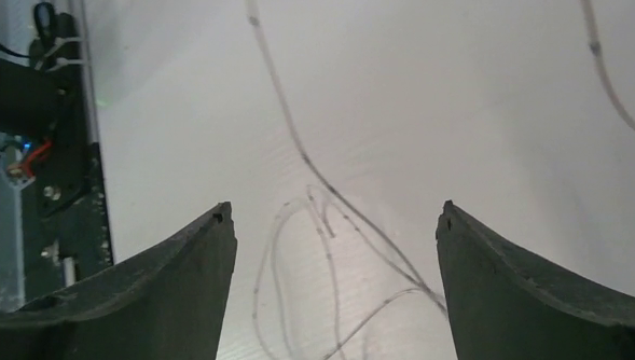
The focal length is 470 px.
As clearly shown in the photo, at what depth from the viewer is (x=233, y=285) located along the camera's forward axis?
0.305 m

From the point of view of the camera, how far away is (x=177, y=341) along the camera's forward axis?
0.096m

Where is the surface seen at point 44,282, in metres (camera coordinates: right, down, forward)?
(-0.236, 0.089, 0.418)

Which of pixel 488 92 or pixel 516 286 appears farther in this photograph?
pixel 488 92

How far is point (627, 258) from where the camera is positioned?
0.619ft

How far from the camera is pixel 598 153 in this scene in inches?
7.87

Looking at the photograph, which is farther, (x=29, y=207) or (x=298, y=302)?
(x=29, y=207)

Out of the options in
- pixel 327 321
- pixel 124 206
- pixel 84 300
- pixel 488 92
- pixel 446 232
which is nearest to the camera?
pixel 84 300

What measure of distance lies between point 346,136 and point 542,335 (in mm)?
209

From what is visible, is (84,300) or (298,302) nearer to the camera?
(84,300)

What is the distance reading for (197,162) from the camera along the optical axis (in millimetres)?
341

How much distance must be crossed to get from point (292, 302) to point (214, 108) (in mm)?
152

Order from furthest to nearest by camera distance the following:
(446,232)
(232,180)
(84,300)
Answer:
(232,180) → (446,232) → (84,300)

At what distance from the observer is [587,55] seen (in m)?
0.208

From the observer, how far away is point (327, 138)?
0.282 metres

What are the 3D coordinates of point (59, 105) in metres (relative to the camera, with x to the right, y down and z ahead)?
(-0.232, -0.068, 0.427)

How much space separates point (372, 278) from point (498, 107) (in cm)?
11.1

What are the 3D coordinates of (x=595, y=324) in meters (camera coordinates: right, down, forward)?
(0.037, 0.019, 0.060)

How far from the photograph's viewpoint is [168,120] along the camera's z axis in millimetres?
367

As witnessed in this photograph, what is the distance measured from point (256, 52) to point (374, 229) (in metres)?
0.155

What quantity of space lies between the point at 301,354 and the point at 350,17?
0.667 feet

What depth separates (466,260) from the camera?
0.114m
